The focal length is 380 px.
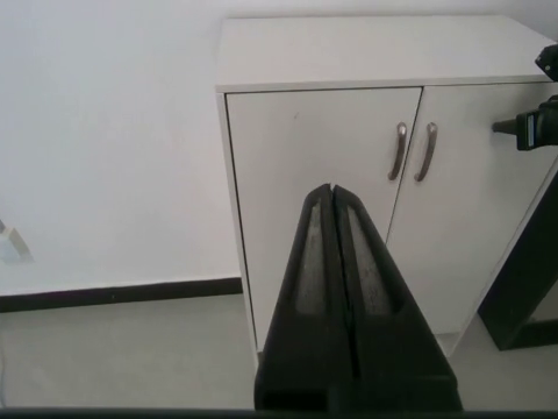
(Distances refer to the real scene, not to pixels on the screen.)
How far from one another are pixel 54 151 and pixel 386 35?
0.70 m

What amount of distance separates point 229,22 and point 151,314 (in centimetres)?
83.6

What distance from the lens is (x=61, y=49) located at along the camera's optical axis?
0.70 meters

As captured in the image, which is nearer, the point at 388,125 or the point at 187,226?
the point at 388,125

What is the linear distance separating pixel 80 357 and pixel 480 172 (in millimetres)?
1078

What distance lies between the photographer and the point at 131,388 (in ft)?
3.26

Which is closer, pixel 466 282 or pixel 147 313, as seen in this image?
pixel 466 282

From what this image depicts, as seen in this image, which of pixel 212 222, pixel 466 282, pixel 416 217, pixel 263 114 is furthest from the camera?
pixel 212 222

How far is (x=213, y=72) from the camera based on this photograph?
736 millimetres

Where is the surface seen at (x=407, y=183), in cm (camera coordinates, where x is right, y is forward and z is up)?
(20.1, 58.2, 4.1)

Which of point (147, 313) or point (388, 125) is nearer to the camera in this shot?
point (388, 125)

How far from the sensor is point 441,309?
0.85 metres

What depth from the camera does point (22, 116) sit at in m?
0.78

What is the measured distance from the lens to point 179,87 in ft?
2.48

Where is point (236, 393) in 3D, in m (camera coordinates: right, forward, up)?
(-0.107, 0.973, -0.473)

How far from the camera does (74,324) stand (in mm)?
1118

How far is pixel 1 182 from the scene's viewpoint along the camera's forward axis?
2.854 ft

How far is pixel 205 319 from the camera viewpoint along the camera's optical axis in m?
1.12

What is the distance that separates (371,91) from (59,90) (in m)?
0.60

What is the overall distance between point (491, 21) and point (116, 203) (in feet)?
2.87

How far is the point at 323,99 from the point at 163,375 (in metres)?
0.87

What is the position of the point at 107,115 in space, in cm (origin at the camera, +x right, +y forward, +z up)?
(-34.2, 78.5, 18.8)

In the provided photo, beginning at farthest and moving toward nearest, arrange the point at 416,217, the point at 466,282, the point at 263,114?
the point at 466,282, the point at 416,217, the point at 263,114
